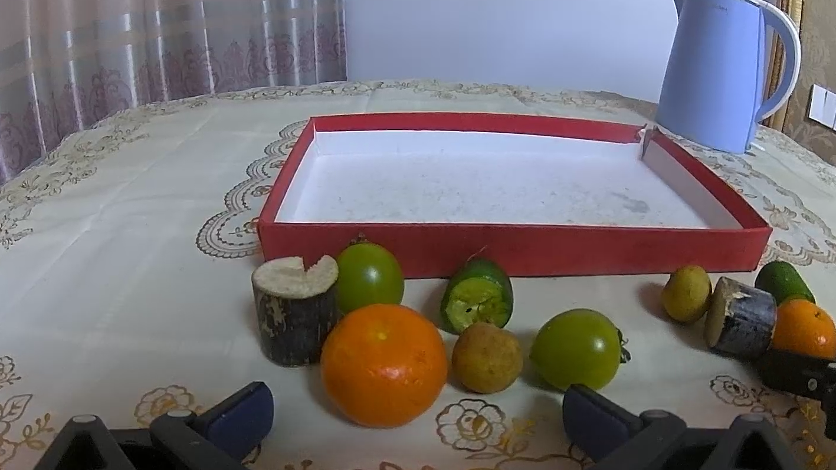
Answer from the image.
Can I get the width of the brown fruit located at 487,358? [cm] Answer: 2.6 cm
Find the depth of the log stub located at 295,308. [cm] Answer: 15.5 cm
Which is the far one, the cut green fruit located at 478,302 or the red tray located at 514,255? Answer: the red tray
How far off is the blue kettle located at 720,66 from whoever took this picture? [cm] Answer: 42.1 cm
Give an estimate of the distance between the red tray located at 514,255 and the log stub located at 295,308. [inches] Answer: 4.3 in
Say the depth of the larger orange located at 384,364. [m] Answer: 0.135 m
